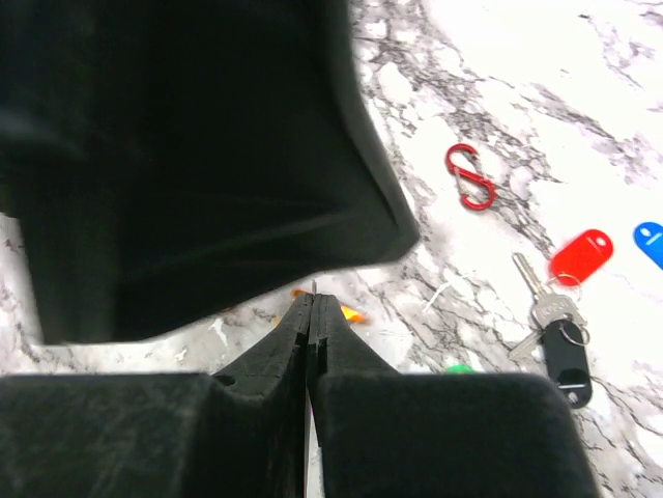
### Would a person facing the camera need to reach to their right to get the red clip at (480, 181)?
(A) yes (B) no
(B)

### A vertical partition drawn in the image halfway between the blue tag at (647, 236) and the red clip at (480, 181) splits the picture in two. Which part holds the red clip at (480, 181): left or right?
(A) left (B) right
(A)

